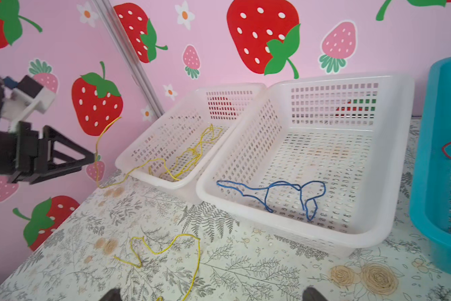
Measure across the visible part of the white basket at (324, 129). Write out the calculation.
Real size ~ 26.1 cm
Opposite edges: (225, 142), (401, 170)
Size in pixels = sqrt((401 - 225)**2 + (170 - 142)**2) = 178 px
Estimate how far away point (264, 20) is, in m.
0.52
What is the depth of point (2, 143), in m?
0.30
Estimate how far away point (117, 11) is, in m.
0.72
